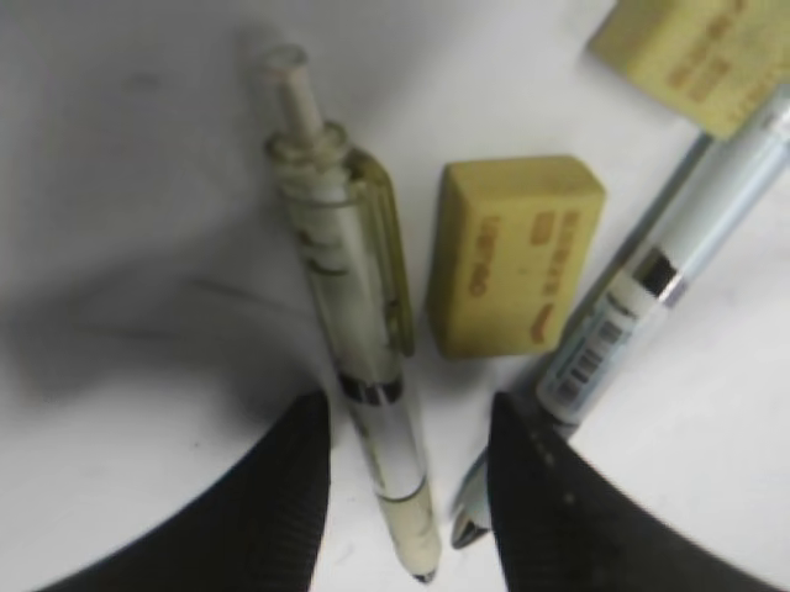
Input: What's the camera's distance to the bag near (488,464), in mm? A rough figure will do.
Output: This photo doesn't show any bag.
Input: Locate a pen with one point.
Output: (354,358)
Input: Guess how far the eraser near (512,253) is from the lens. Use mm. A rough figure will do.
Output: About 87mm.
